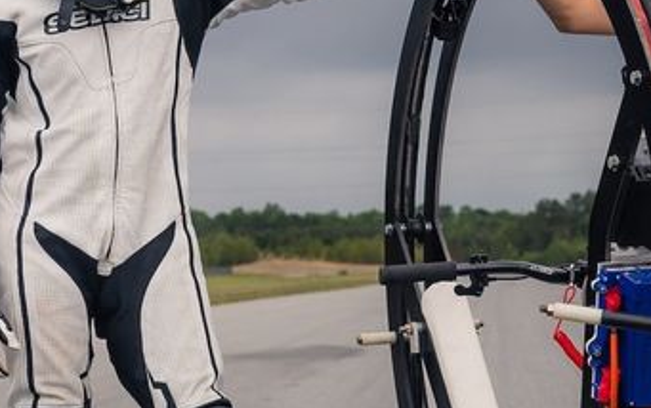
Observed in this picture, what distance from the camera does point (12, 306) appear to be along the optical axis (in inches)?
167

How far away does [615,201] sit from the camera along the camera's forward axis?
3670mm

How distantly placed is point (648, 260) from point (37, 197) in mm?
1839

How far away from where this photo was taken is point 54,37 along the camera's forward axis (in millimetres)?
4307

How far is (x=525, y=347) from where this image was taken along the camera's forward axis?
1551 centimetres

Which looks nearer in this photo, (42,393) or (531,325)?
(42,393)

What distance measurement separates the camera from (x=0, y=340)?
419 centimetres

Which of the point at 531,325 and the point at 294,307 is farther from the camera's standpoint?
the point at 294,307

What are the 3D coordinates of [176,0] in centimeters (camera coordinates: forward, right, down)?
(438, -46, -64)

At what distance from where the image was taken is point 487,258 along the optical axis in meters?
4.21

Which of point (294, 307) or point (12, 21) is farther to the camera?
point (294, 307)

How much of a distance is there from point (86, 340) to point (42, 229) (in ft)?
1.18

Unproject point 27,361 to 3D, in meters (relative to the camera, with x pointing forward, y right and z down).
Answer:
(4.22, -0.88, 0.47)

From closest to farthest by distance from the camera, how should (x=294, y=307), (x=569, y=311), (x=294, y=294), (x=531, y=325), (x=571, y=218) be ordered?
(x=569, y=311)
(x=571, y=218)
(x=531, y=325)
(x=294, y=307)
(x=294, y=294)

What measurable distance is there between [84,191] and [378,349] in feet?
38.1

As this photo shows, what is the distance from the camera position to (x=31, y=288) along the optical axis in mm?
4224

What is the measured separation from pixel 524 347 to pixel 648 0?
1274cm

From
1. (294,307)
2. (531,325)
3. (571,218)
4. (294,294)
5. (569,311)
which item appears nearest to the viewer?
(569,311)

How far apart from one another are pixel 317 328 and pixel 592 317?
17.3 m

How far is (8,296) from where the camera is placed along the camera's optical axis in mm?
4251

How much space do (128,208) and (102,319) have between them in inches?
14.3

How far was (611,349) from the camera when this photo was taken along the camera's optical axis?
359 cm

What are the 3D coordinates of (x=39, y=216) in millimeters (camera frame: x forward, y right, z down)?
(4248, -853, 36)
